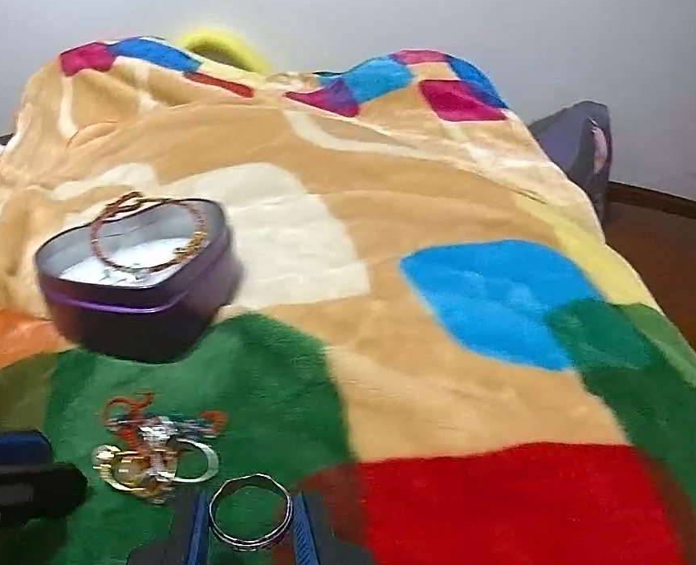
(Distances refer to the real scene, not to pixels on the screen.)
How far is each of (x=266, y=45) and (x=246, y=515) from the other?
4.898 feet

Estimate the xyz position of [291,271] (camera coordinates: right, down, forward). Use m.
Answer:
(-0.028, -0.005, 0.248)

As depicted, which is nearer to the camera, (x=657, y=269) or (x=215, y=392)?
(x=215, y=392)

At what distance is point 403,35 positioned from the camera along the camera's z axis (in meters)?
1.368

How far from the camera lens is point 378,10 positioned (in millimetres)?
1319

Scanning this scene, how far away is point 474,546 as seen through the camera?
124 millimetres

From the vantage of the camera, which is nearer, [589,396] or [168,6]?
[589,396]

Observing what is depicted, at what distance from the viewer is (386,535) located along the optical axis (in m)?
0.128

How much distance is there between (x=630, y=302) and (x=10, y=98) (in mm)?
1869

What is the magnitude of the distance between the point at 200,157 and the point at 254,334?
201 mm

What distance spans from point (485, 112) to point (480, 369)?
0.586m

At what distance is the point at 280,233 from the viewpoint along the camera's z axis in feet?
0.919

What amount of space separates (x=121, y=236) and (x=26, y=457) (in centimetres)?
13.8

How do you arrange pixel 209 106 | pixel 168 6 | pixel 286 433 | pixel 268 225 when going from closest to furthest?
pixel 286 433, pixel 268 225, pixel 209 106, pixel 168 6

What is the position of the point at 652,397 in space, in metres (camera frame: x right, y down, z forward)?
(0.136, 0.041, 0.184)

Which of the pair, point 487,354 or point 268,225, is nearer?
point 487,354

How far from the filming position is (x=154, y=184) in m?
0.336

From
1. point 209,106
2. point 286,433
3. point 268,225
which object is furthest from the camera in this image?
point 209,106

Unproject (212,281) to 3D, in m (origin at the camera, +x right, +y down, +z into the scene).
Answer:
(-0.058, -0.001, 0.208)

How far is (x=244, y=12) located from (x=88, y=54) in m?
0.839

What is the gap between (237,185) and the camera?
0.328 metres

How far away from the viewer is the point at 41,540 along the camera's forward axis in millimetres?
118

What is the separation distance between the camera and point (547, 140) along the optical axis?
4.422 feet
